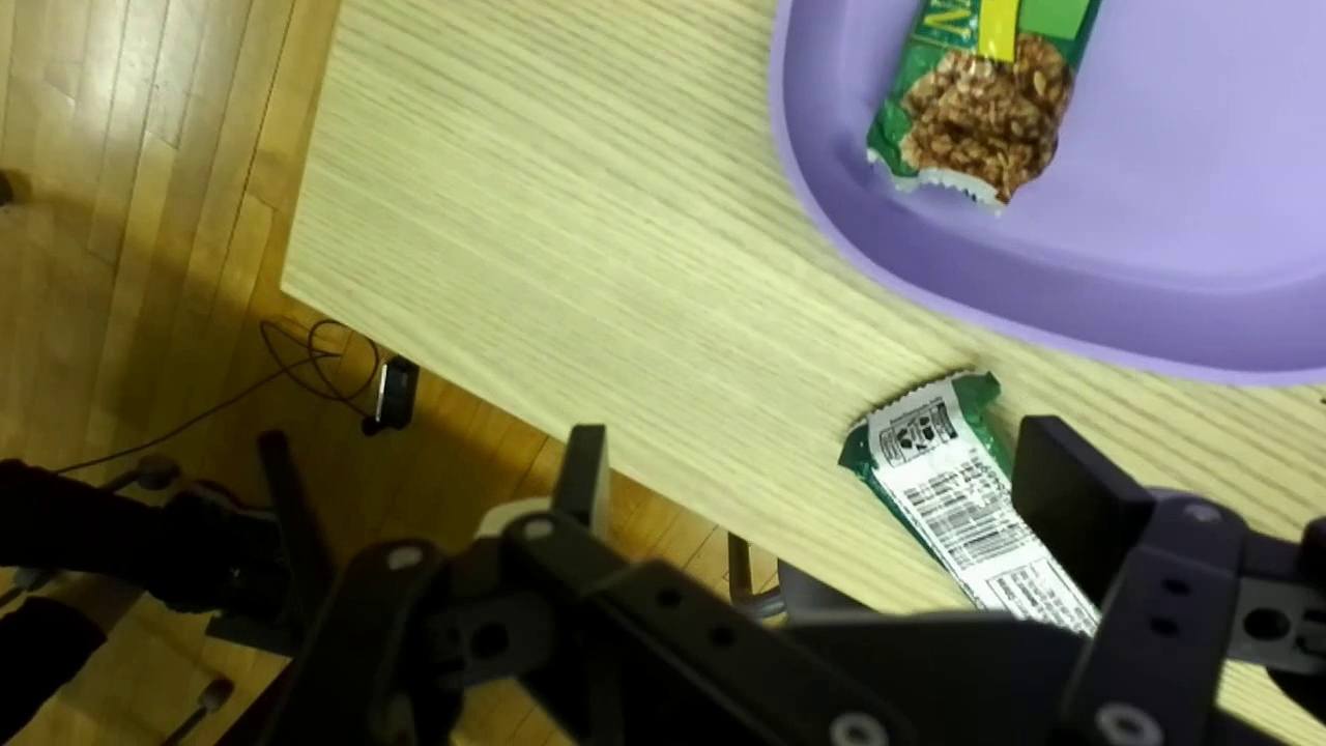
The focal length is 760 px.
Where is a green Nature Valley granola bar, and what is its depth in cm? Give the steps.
Pixel: (964, 131)
Edge pixels: (899, 64), (1064, 113)
Span in pixels = sqrt((1064 - 899)^2 + (113 - 64)^2) = 172 px
Real span: about 3.9 cm
Depth = focal length * real span / span in pixels = 760 * 3.9 / 172 = 17.2 cm
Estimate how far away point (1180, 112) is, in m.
0.193
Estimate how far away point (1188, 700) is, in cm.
7.2
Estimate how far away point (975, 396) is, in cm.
22.2
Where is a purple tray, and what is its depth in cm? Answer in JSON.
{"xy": [1144, 265], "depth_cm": 20.8}
